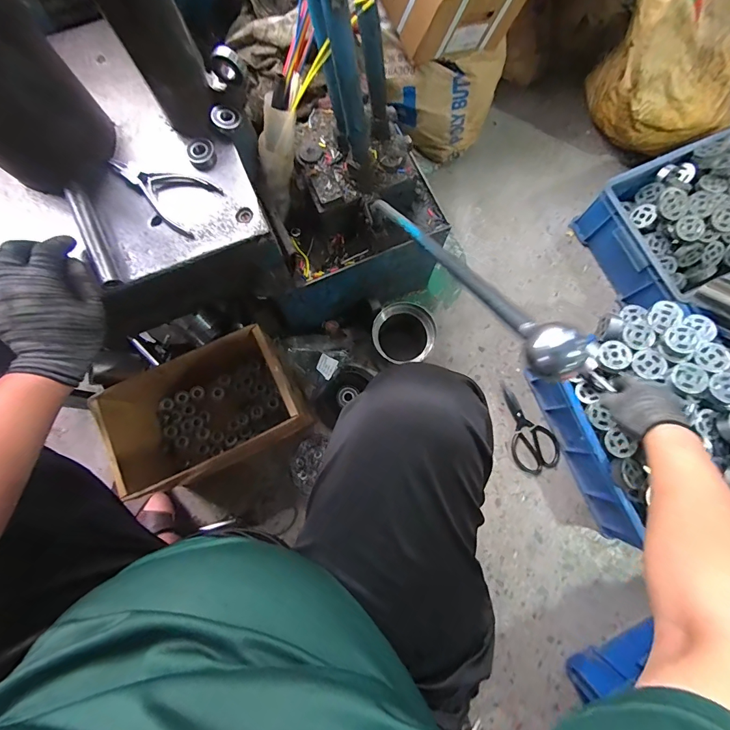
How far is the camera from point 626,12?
89.6cm

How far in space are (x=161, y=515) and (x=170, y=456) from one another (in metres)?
0.112

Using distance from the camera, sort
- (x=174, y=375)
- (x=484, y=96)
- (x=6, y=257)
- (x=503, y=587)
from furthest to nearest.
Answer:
(x=484, y=96), (x=503, y=587), (x=174, y=375), (x=6, y=257)

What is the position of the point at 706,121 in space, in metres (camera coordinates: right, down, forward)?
(0.776, -0.553, 0.852)

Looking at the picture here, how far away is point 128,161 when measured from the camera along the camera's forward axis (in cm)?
45.8

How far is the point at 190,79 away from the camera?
1.401 ft

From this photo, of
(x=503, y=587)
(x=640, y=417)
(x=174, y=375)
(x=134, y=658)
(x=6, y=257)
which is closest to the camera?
(x=134, y=658)

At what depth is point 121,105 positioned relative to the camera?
1.586 feet

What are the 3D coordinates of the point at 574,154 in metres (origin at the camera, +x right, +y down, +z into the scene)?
(0.545, -0.547, 0.979)

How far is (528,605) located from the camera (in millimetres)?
796

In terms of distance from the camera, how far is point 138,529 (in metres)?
0.479

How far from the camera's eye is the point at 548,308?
90.8 centimetres

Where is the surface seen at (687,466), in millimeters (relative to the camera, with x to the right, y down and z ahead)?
(353, 111, 422)

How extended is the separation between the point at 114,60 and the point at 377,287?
1.716ft

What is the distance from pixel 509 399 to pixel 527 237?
1.341 ft

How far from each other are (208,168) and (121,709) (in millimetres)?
506

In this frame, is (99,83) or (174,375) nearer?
(99,83)

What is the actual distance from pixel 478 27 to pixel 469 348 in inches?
25.51

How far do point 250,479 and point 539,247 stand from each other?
2.826 feet

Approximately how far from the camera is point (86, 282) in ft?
1.399

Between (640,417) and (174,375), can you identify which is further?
(174,375)

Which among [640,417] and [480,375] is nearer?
[640,417]

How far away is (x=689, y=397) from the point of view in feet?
2.142
